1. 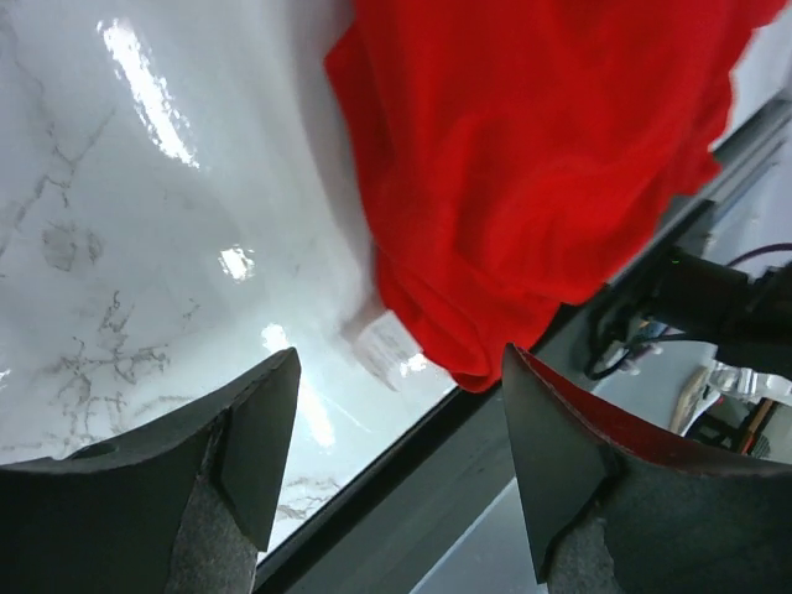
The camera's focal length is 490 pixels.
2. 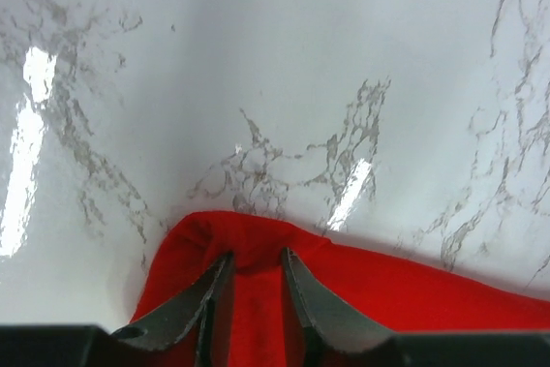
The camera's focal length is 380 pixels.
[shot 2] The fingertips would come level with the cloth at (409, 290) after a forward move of 0.7 centimeters.
